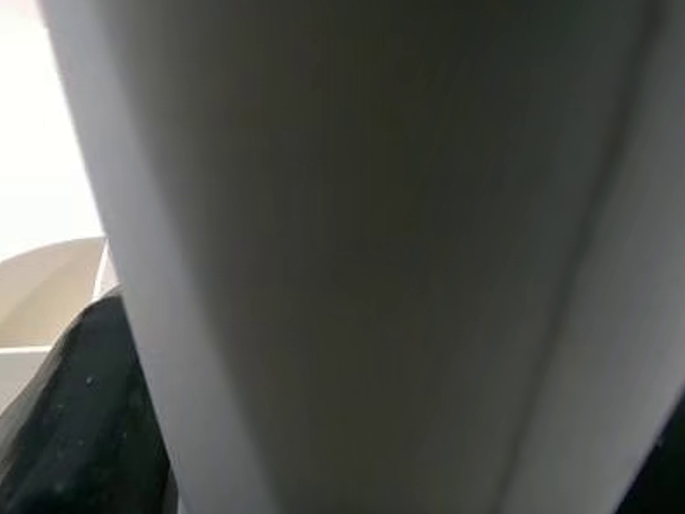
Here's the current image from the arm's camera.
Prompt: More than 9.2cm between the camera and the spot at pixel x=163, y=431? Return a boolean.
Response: false

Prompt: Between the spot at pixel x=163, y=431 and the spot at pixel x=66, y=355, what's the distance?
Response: 1cm

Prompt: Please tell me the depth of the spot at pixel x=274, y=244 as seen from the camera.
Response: 5cm

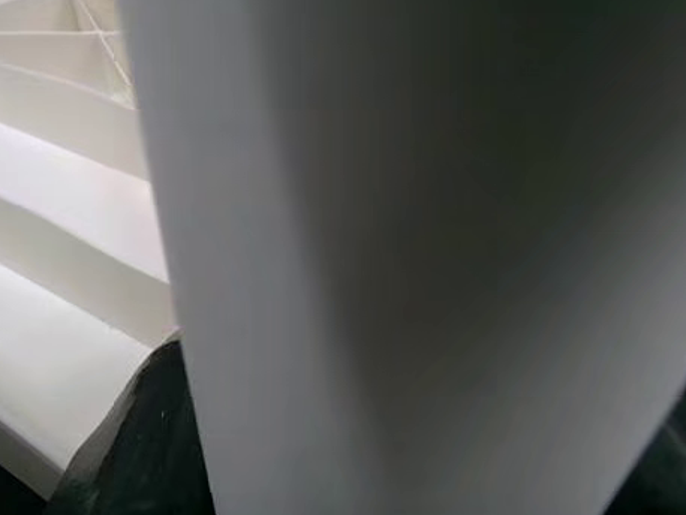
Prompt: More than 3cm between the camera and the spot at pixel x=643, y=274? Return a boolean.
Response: true

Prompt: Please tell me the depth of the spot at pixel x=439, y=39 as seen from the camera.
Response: 4cm

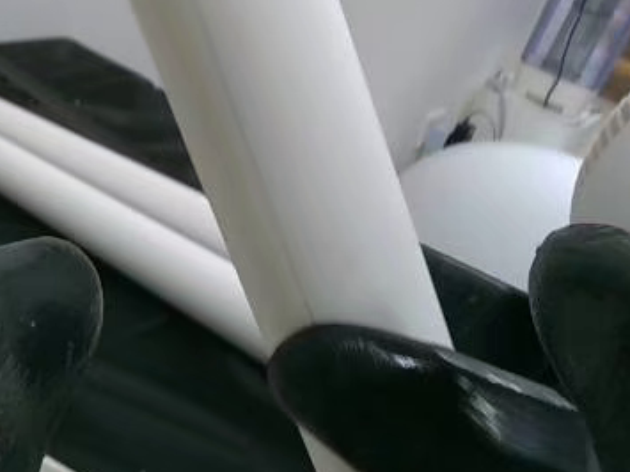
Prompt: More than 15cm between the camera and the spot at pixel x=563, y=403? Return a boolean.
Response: false

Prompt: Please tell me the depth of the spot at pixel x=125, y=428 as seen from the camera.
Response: 28cm

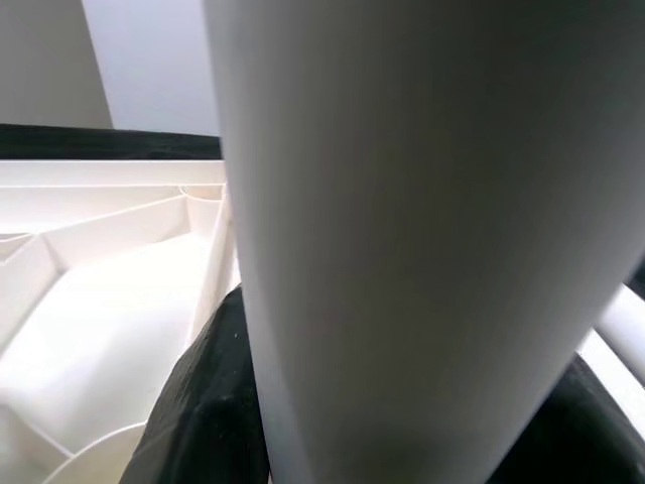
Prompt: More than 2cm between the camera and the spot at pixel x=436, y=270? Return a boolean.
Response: true

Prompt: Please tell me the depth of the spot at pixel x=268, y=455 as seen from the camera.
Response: 6cm

